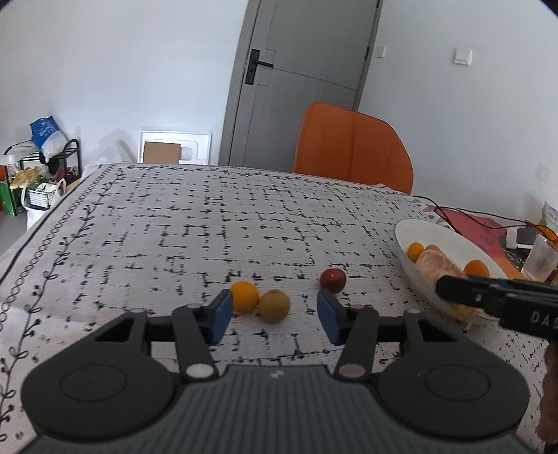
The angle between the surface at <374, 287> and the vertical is 90°.
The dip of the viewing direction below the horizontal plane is 30°.
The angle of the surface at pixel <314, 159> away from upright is 22°.
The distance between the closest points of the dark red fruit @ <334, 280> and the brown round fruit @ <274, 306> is 1.9 inches.
